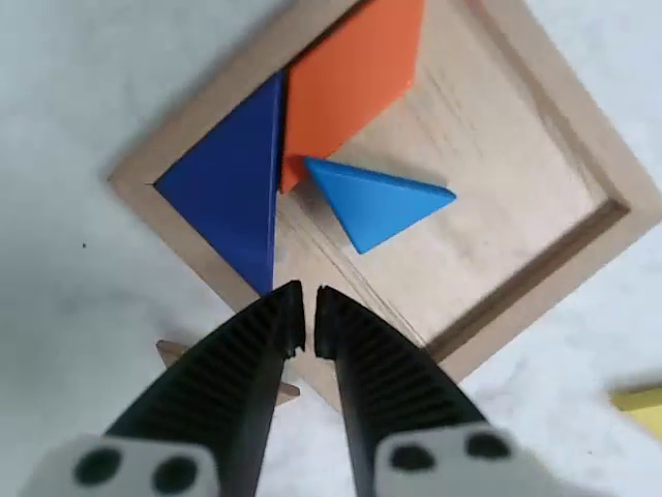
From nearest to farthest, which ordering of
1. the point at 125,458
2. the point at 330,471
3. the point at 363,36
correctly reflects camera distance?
1. the point at 125,458
2. the point at 363,36
3. the point at 330,471

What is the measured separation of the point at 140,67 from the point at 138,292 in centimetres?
6.9

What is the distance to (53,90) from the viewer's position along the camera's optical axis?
0.452ft

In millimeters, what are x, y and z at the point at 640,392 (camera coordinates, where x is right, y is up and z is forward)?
(106, -51, 166)

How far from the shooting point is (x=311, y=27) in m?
0.138

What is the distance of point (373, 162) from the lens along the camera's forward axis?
148 mm

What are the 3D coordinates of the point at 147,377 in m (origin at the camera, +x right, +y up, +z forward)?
(-0.065, -0.043, 0.156)

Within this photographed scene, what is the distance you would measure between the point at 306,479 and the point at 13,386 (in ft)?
0.337

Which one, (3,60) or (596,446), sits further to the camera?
(596,446)

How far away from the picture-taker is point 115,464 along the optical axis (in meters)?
0.072

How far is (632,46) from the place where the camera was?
0.481 feet

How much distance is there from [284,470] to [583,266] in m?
0.123

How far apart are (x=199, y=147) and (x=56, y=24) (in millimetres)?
53

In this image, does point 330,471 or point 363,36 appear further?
point 330,471

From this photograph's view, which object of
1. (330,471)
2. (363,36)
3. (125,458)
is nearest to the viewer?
(125,458)

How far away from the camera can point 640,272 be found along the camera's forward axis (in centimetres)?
15.8

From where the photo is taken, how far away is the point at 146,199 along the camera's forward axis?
144 mm

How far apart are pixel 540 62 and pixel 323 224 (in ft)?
0.276

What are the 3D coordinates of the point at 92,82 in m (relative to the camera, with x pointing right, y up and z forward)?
(-0.074, 0.049, 0.138)

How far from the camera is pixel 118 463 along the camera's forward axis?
0.236 ft

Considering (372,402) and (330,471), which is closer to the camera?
(372,402)

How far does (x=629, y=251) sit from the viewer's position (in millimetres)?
157

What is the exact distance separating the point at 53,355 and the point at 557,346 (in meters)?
0.169
